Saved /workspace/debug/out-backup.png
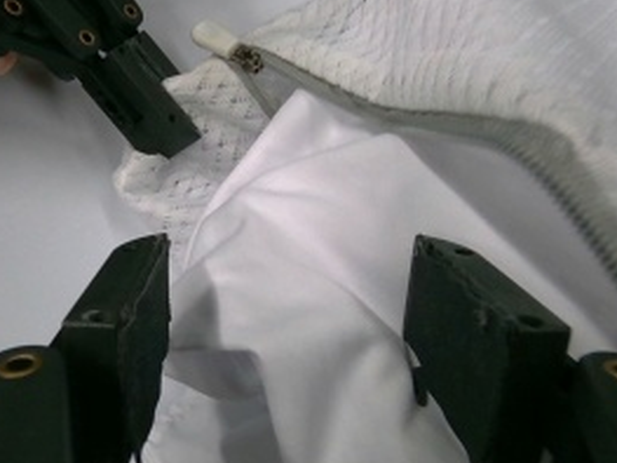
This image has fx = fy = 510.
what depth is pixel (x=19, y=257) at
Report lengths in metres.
0.169 meters
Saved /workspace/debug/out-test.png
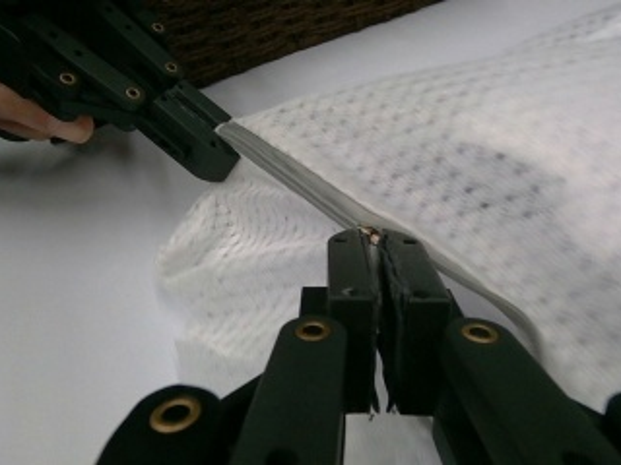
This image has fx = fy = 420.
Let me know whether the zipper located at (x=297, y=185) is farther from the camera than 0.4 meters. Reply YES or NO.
NO
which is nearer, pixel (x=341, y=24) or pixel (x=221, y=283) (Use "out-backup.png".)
pixel (x=221, y=283)
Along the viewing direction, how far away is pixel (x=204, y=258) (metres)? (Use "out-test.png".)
0.186 meters
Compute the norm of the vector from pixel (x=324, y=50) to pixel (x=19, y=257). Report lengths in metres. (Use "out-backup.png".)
0.126 meters
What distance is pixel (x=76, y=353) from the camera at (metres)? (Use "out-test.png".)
0.178 meters
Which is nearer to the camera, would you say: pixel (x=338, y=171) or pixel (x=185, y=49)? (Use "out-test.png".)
pixel (x=338, y=171)
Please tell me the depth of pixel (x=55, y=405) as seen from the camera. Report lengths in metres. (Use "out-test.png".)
0.164 meters
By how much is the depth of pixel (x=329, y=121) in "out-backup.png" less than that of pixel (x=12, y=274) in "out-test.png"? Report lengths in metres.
0.049 meters
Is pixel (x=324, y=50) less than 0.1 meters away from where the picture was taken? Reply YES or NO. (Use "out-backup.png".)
NO
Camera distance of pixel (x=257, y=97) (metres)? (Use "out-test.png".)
0.287 meters
